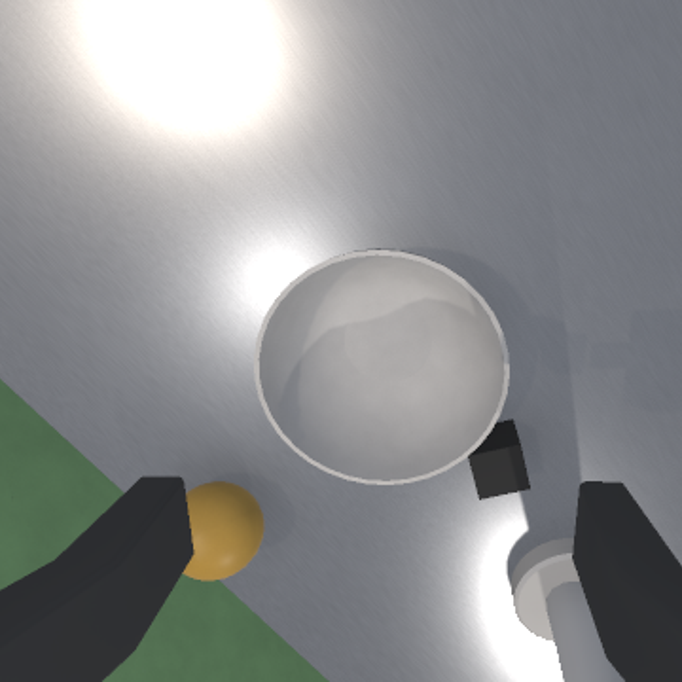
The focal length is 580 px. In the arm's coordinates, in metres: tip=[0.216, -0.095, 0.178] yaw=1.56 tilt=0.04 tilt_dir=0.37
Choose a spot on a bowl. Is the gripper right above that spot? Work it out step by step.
Bowl: at (381, 366)
Spot straight below the gripper: (410, 260)
Error right in the image ~ -0.021 m
Error up in the image ~ -0.082 m
Image right, in the arm's axes = (cos(yaw), sin(yaw)) = (cos(1.56), sin(1.56)) = (0.011, 1.000)
Image up, in the arm's axes = (-sin(yaw), cos(yaw)) = (-1.000, 0.011)
Move = error right * image right + error up * image up = -0.021 * (0.011, 1.000) + (-0.082) * (-1.000, 0.011) = (0.082, -0.022) m
Goal = tip + move = (0.216, -0.095) + (0.082, -0.022) = (0.298, -0.117) m
Distance to move = sqrt(0.082**2 + (-0.022)**2) = 0.085 m
Lined up (within 0.02 m)? 0.085 >= 0.02, so no
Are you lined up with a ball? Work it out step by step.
Ball: at (222, 529)
Spot straight below the gripper: (410, 260)
Error right in the image ~ -0.124 m
Error up in the image ~ -0.176 m
Image right, in the arm's axes = (cos(yaw), sin(yaw)) = (cos(1.56), sin(1.56)) = (0.011, 1.000)
Image up, in the arm's axes = (-sin(yaw), cos(yaw)) = (-1.000, 0.011)
Move = error right * image right + error up * image up = -0.124 * (0.011, 1.000) + (-0.176) * (-1.000, 0.011) = (0.175, -0.126) m
Goal = tip + move = (0.216, -0.095) + (0.175, -0.126) = (0.391, -0.221) m
Distance to move = sqrt(0.175**2 + (-0.126)**2) = 0.216 m
Lined up (within 0.02 m)? 0.216 >= 0.02, so no
